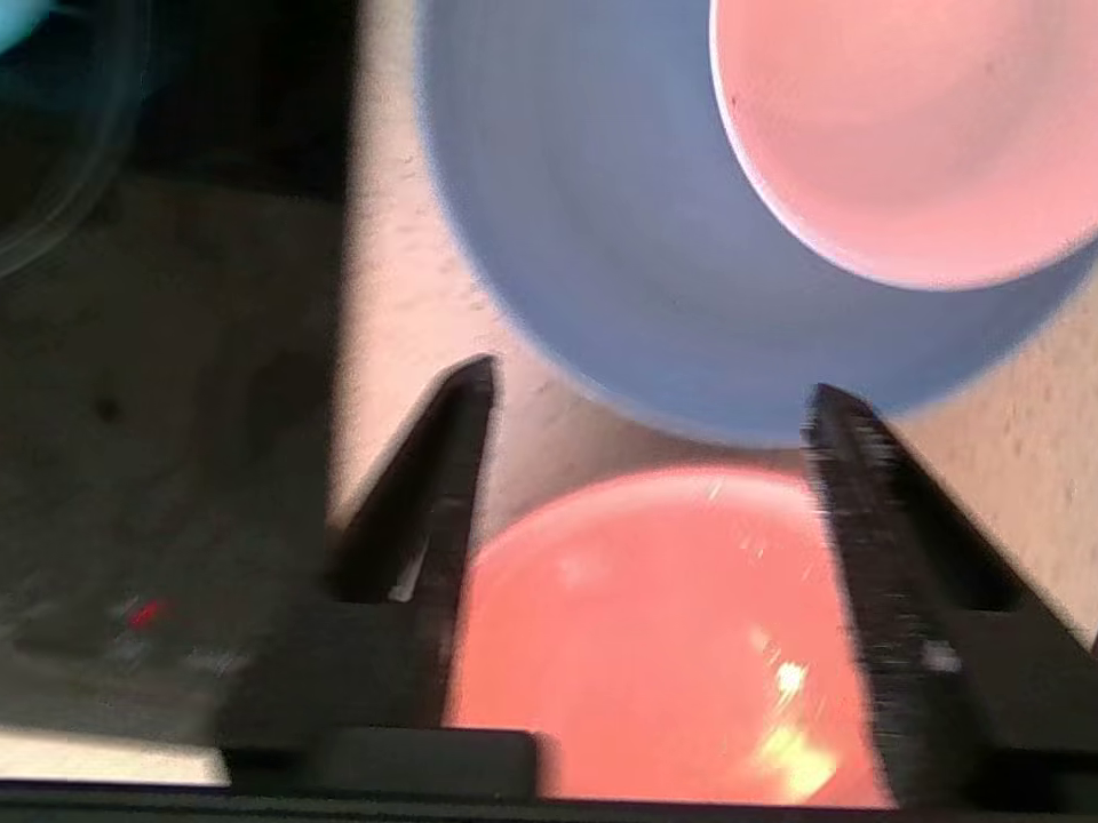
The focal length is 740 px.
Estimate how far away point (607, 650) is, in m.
0.271
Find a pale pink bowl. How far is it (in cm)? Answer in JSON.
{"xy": [953, 127], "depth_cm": 21.6}
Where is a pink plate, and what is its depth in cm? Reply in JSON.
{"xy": [653, 641], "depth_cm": 27.4}
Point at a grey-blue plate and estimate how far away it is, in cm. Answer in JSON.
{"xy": [643, 266], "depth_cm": 22.9}
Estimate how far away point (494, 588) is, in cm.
24.6
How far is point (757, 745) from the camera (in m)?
0.287
